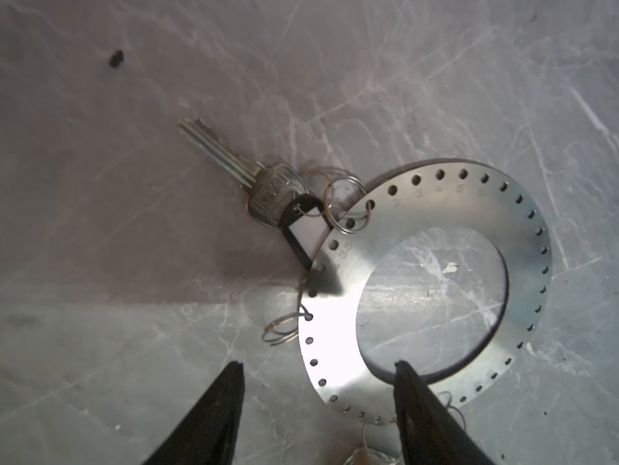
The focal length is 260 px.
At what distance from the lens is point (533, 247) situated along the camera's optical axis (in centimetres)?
13.1

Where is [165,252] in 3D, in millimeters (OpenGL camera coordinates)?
(-60, -8, -112)

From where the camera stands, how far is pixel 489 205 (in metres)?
0.12

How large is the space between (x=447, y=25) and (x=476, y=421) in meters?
0.21

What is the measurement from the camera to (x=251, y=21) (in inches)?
3.64

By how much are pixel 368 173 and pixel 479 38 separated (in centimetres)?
6.6

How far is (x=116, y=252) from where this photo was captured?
11.0 centimetres

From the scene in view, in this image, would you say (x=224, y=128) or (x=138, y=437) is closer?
(x=224, y=128)

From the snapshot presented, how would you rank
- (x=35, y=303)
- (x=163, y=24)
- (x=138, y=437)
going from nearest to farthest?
(x=163, y=24), (x=35, y=303), (x=138, y=437)

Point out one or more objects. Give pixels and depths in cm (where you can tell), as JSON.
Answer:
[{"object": "black key tag", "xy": [301, 235], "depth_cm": 11.7}, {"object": "metal key", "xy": [226, 157], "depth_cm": 10.4}, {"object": "keyring", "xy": [455, 209]}]

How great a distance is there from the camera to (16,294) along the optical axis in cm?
11.1

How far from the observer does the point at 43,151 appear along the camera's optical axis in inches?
3.84

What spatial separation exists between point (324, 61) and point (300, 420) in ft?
0.55

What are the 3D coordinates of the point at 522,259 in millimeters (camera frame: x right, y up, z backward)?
(112, -13, -132)

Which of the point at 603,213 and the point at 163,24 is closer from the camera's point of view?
the point at 163,24

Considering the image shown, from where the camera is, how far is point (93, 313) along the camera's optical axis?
0.12m

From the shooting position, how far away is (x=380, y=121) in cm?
10.7

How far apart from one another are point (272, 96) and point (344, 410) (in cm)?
15.4
